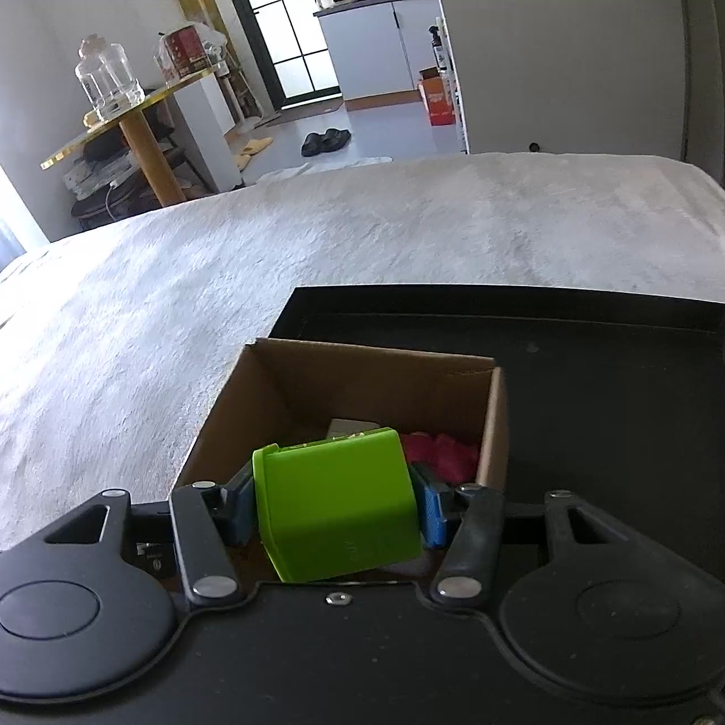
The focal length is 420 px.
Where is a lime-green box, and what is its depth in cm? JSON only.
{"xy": [337, 507], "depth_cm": 11.0}
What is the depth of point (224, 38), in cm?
81.6
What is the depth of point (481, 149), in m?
1.32
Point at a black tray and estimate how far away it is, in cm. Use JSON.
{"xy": [634, 406], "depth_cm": 24.1}
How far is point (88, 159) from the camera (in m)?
1.34
